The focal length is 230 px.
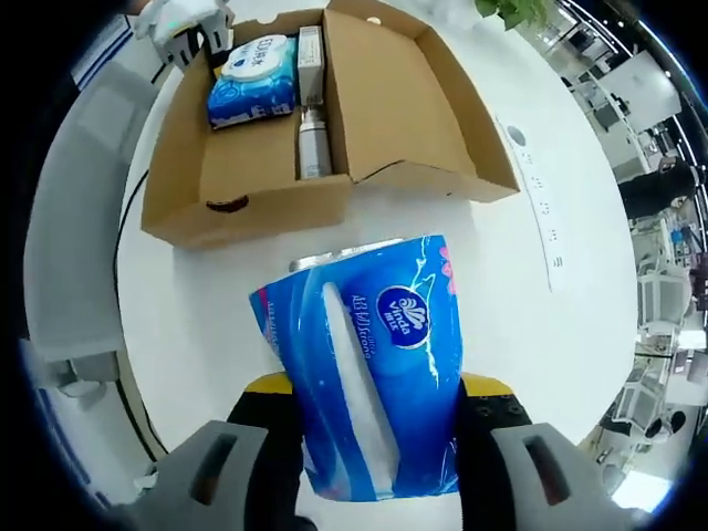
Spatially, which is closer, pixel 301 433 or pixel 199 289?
pixel 301 433

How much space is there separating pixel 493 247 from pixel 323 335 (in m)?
0.234

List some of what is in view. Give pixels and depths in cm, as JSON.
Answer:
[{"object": "box", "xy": [321, 122], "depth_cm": 18.7}, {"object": "blue tissue pack", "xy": [365, 365], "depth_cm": 7.7}]

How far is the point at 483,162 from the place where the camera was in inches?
7.81

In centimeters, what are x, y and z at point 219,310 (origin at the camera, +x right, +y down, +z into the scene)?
(-14.2, 3.7, 18.0)

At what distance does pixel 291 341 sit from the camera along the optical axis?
8.1cm

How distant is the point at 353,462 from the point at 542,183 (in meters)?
0.412

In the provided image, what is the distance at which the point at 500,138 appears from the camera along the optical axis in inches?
7.03

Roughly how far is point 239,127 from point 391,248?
0.248m

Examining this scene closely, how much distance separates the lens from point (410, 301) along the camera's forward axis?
77mm

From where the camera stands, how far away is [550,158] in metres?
0.298

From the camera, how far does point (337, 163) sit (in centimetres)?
15.7

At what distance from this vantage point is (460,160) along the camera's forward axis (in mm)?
197

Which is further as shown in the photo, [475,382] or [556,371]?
[556,371]

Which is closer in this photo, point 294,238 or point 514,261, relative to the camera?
point 294,238

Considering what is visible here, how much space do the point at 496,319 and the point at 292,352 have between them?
232 millimetres

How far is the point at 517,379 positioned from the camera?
237 mm

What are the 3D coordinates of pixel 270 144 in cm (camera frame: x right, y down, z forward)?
(-10.8, -13.3, 20.1)
